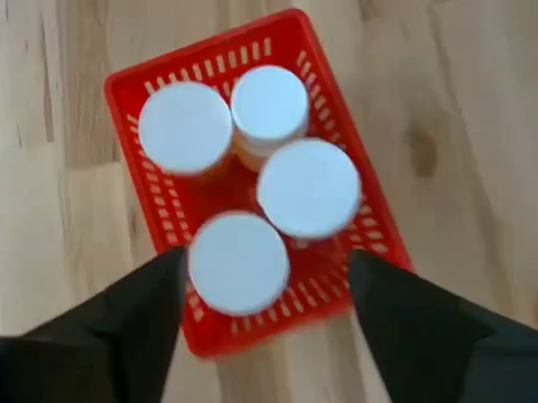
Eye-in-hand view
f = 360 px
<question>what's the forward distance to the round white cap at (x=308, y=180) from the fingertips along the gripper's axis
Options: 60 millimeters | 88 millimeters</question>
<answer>60 millimeters</answer>
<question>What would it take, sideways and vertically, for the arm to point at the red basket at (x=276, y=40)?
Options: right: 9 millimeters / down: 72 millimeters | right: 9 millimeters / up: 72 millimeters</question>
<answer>right: 9 millimeters / up: 72 millimeters</answer>
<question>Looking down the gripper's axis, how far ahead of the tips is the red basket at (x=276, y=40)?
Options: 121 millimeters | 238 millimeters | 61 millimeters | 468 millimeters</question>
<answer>121 millimeters</answer>
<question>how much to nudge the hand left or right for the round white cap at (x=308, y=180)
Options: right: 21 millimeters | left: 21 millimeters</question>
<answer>right: 21 millimeters</answer>
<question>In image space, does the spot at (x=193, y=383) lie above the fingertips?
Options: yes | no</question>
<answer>no</answer>
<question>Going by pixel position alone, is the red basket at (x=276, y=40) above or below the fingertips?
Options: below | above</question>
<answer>above</answer>
